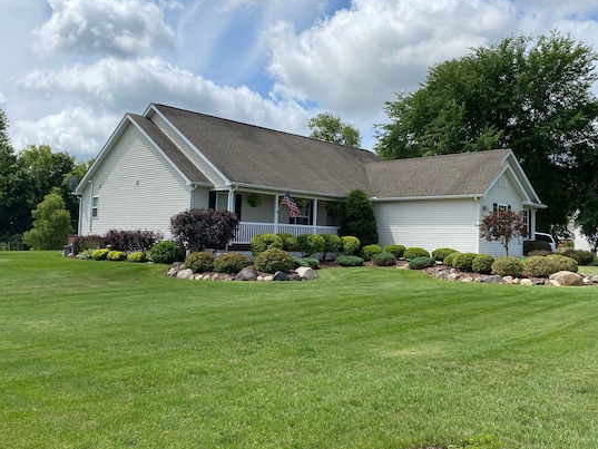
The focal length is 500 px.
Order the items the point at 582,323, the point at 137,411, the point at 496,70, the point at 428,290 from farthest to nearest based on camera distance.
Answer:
the point at 496,70, the point at 428,290, the point at 582,323, the point at 137,411

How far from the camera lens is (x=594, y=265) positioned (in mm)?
23520

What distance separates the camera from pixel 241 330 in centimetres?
755

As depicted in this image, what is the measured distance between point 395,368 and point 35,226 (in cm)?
4255

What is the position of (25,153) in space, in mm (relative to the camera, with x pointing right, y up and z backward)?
(-32581, 8488, -59488)

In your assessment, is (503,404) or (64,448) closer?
(64,448)

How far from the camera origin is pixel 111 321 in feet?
27.2

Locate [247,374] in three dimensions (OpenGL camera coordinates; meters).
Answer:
(-0.54, -1.59, -5.30)

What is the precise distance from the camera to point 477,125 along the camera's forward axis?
37.0 metres

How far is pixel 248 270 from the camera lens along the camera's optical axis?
1591 centimetres

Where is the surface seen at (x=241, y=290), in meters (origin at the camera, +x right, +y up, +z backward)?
(-1.46, -1.66, -12.66)

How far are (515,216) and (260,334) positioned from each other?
1556 cm

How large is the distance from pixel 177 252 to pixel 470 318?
13292 mm

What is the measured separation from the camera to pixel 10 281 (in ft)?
46.9

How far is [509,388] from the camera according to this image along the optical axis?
4.97 m

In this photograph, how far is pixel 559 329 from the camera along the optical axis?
7975 millimetres

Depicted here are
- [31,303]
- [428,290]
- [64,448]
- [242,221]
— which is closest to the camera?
[64,448]

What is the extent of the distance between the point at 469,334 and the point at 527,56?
112ft

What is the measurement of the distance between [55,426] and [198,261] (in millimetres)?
12871

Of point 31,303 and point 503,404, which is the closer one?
point 503,404

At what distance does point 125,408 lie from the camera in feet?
14.2

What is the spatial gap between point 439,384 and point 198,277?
12.1 m

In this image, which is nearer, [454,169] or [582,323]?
[582,323]
